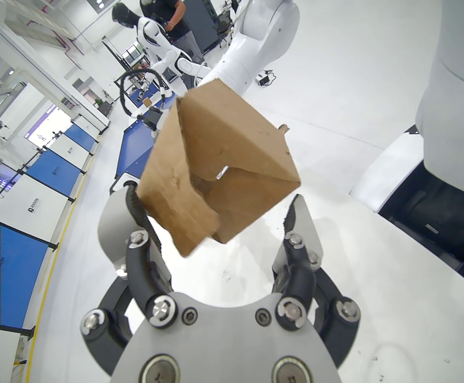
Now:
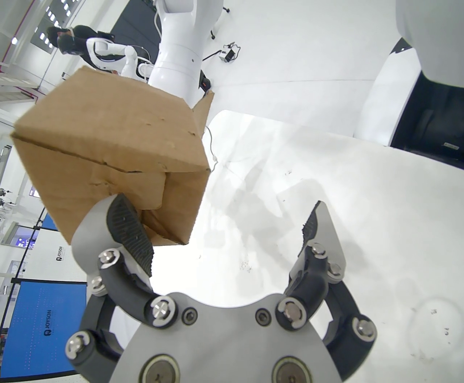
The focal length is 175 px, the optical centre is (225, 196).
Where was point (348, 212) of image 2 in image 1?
[329, 256]
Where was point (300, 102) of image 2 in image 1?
[313, 145]
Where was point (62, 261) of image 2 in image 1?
[33, 213]
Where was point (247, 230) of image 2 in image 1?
[236, 243]
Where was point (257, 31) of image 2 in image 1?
[295, 68]
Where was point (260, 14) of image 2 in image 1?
[303, 54]
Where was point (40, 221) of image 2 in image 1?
[25, 166]
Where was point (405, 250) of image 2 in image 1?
[366, 301]
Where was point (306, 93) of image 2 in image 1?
[320, 138]
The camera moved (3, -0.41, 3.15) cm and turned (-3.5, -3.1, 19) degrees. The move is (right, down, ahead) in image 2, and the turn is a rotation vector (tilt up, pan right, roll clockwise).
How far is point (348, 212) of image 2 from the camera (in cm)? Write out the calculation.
In image 1: (329, 256)
Lens distortion: small
With the camera's turn undone = (329, 256) rotated by (3.5, 3.1, -19) degrees = (353, 207)
Parallax in x = 353 − 348 = 5 px, too small to triangulate
Estimated depth ≈ 24.2 cm
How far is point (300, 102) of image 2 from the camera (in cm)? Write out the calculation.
In image 1: (313, 145)
Lens distortion: small
With the camera's turn undone = (313, 145) rotated by (3.5, 3.1, -19) degrees = (303, 103)
Parallax in x = 303 − 300 = 3 px, too small to triangulate
Estimated depth ≈ 122.9 cm
